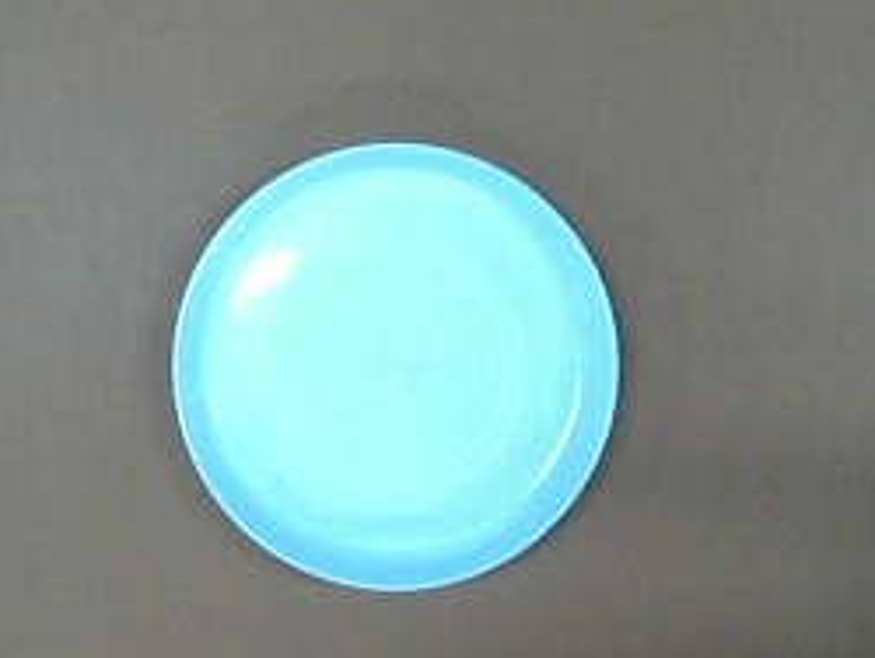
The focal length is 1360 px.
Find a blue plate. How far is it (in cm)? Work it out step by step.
Location: (397, 365)
Opposite edges: (173, 367), (621, 367)
Apparent size = 621 - 173 = 448 px
Physical size ≈ 18.7 cm
Depth = focal length * physical size / apparent size = 1360 * 18.7 / 448 = 56.8 cm
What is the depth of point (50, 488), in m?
0.59
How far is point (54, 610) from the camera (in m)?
0.60
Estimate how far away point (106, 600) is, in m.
0.60
